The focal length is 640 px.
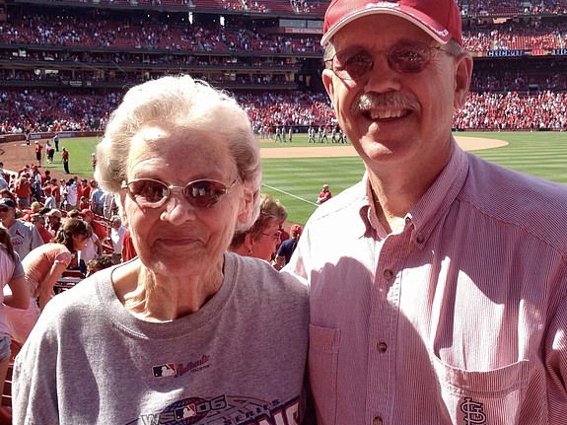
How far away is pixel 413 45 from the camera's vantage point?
6.88ft

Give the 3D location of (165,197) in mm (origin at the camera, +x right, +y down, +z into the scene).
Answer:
(-394, -50, 2161)

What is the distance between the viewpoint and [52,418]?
209 centimetres

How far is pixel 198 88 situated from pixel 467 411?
4.56 ft

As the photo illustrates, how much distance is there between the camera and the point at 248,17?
6814cm

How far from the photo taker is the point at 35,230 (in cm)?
928

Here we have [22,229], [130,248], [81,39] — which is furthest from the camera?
[81,39]

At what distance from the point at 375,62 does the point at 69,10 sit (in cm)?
6815

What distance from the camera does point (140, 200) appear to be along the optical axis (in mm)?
2182

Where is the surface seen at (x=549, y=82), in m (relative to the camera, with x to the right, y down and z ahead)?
(26.09, -12.74, 61.09)

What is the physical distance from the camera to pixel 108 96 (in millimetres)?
60366

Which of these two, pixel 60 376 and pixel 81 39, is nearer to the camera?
pixel 60 376

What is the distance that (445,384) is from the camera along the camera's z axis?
6.20ft

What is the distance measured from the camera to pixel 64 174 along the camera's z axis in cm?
2771

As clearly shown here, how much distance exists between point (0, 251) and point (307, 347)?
12.2 feet

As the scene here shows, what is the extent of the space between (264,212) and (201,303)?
3.23 meters

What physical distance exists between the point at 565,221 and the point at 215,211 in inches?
44.1

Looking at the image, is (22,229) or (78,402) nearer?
(78,402)

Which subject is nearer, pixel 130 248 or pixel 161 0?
pixel 130 248

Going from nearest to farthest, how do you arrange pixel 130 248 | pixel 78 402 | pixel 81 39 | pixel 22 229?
pixel 78 402 < pixel 130 248 < pixel 22 229 < pixel 81 39

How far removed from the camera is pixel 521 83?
2436 inches

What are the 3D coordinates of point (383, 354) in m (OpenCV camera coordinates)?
(0.31, 0.44, 2.02)

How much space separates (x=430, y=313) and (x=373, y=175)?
566 mm
